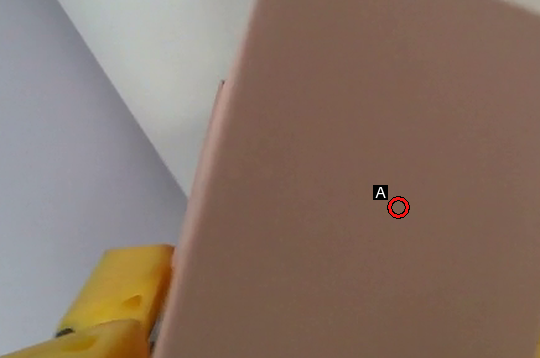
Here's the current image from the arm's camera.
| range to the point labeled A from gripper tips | 46 millimeters |
